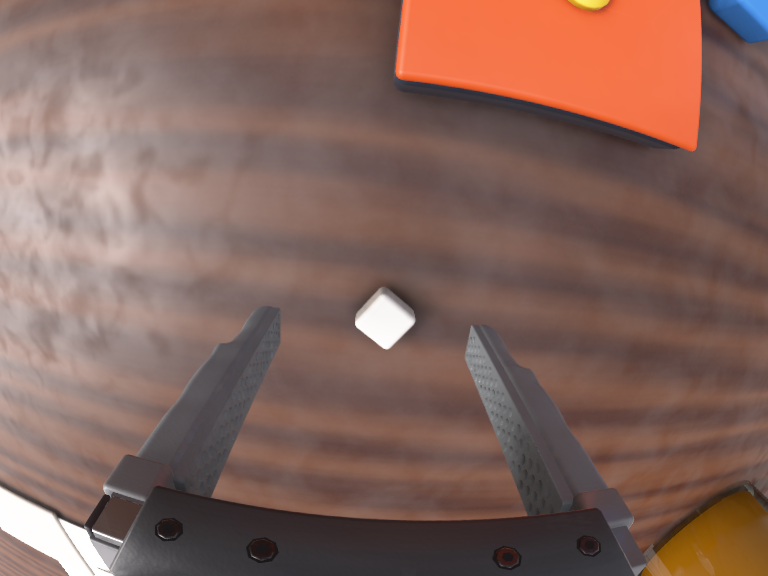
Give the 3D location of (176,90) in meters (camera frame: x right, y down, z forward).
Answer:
(-0.112, -0.106, 0.174)

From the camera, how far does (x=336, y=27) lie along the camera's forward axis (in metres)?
0.167

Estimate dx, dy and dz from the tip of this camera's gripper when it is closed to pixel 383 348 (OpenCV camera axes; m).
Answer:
(0.004, 0.015, 0.057)

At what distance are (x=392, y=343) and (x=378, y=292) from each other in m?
0.028

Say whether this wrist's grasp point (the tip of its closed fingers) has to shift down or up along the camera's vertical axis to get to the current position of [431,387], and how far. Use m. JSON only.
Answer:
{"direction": "down", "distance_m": 0.041}

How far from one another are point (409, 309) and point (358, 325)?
28 mm

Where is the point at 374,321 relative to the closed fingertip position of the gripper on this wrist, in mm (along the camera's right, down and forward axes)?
(-1, -3, 34)

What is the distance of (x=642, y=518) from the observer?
29.9cm

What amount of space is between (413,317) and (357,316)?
0.029m

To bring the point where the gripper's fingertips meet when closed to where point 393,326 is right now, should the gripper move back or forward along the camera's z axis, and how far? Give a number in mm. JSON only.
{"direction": "forward", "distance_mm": 35}

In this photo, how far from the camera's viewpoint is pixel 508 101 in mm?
159

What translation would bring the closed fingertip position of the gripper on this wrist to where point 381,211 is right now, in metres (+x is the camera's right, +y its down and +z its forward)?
(0.003, -0.059, 0.032)

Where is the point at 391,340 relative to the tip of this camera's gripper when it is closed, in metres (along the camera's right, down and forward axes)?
(0.008, 0.008, 0.037)

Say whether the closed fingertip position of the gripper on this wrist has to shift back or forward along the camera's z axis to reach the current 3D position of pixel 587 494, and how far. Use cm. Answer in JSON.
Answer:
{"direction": "back", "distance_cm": 9.6}

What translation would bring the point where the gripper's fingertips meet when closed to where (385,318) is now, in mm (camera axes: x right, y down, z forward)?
(5, -4, 33)

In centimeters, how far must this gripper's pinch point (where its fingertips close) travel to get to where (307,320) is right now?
6.4

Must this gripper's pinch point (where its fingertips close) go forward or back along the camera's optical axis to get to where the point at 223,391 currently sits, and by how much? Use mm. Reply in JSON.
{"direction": "back", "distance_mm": 66}

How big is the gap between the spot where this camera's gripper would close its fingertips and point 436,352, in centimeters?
7.0

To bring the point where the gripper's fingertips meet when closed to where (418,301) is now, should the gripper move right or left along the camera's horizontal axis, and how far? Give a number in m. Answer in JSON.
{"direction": "right", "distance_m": 0.023}

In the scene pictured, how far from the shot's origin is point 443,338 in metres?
0.222
